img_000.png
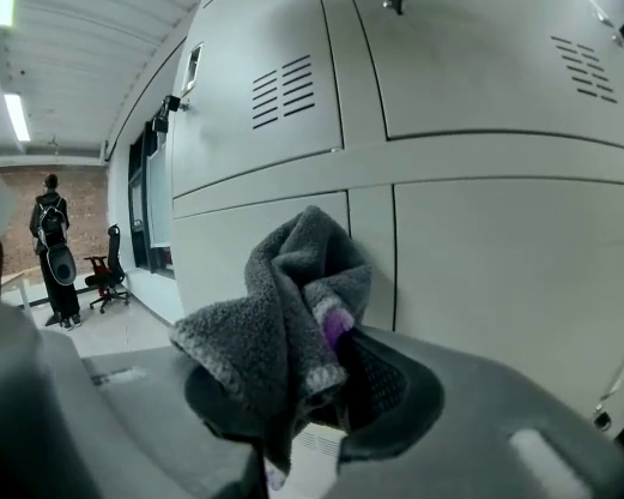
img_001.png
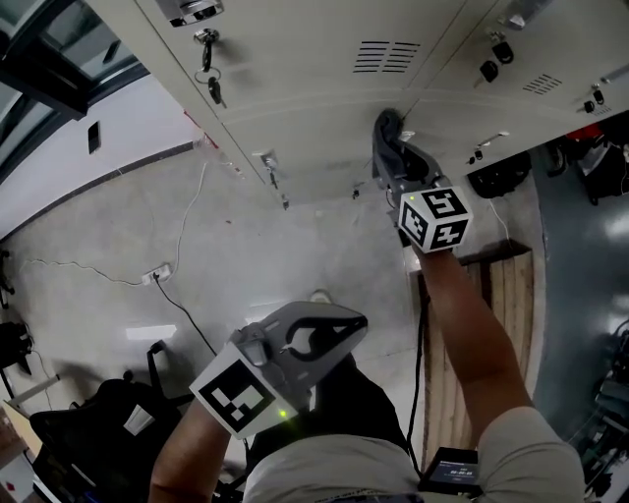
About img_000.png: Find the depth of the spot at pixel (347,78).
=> about 90 mm
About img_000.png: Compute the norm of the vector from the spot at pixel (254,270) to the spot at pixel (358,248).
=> about 63 mm
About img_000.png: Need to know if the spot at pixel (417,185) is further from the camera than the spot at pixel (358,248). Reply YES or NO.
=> NO
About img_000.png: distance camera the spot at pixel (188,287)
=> about 246 mm
